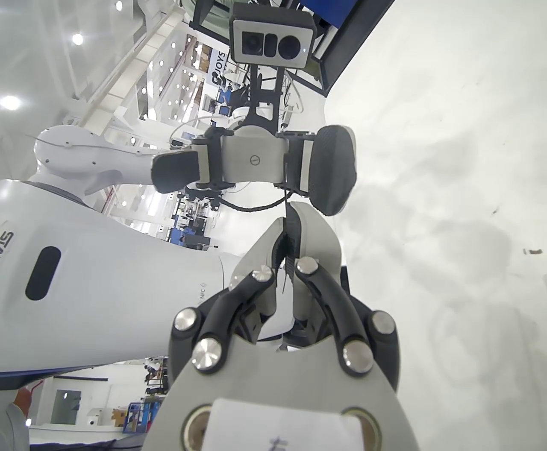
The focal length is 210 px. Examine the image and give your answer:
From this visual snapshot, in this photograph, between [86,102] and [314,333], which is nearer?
[314,333]

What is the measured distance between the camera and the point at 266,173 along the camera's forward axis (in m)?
0.176

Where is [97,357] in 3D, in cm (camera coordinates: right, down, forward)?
(-27.3, 21.3, 27.9)

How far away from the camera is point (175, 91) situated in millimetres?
5104

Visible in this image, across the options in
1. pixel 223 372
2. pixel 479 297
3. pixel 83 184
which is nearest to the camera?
pixel 223 372

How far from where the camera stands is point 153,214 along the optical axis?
15.323 feet

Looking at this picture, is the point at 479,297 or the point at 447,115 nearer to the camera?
the point at 479,297

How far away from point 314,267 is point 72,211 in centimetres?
40.1

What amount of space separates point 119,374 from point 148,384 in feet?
2.293

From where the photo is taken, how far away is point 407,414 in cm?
18.4

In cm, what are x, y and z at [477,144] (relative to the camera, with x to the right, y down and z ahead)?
(19.5, -7.1, 19.2)

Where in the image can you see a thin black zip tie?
[255,209]

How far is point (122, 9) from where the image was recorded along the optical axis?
12.263ft

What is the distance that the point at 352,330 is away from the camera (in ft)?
0.205

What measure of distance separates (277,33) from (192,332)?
20.0 cm

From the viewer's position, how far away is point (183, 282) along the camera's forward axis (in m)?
0.369

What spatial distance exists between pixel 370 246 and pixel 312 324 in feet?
0.738

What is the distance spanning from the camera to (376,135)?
32.2cm
